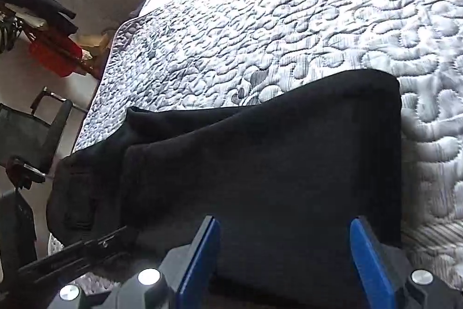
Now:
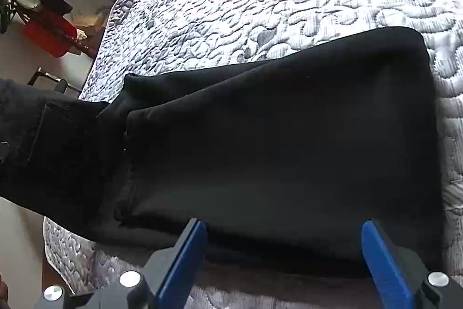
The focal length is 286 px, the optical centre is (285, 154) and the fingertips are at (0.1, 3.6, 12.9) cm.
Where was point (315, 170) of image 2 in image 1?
[296, 215]
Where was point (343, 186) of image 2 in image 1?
[320, 230]
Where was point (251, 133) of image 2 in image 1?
[240, 177]
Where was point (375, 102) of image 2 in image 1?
[346, 145]
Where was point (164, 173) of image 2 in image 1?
[162, 209]
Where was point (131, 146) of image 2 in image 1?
[130, 180]
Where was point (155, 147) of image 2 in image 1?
[154, 184]
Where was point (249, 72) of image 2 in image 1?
[239, 114]
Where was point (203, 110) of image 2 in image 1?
[196, 150]
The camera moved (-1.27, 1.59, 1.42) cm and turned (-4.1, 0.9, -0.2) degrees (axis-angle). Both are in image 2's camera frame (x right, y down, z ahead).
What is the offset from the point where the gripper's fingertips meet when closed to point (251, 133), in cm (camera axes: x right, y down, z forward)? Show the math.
Match in image 1: (240, 177)
Lens distortion: small
Corrected for the turn = (240, 177) rotated by (4.1, -0.9, 0.2) degrees = (235, 156)
Shift in y = 156 - 133 = 23 px
Pixels from centre = 156 - 154 = 2 px
Depth = (focal length · move down - pixels from centre · move ahead) / shift = (286 · 1.59 - 2 · 1.42) / 23 = (454.74 - 2.84) / 23 = 451.9 / 23 = 19.6 cm
Right of the camera = (x - centre x) · depth / focal length = (251 - 285) · 19.6 / 286 = -2.3 cm
Down from the camera = (y - centre y) · depth / focal length = (133 - 154) · 19.6 / 286 = -1.4 cm
From the fingertips = (right, down, depth) - fingertips = (-2.3, -1.4, 19.6) - (0.1, 3.6, 12.9) = (-2.4, -5.0, 6.7) cm
Between the fingers? no
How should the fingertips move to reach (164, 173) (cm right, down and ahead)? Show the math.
Match in image 1: (162, 209)
Lens distortion: too large to triangulate
Estimated depth ≈ 23.6 cm
Right of the camera ≈ -10.7 cm
Down from the camera ≈ 1.7 cm
From the fingertips = (right, down, depth) - fingertips = (-10.7, 1.7, 23.6) - (0.1, 3.6, 12.9) = (-10.8, -1.9, 10.7) cm
Between the fingers? no
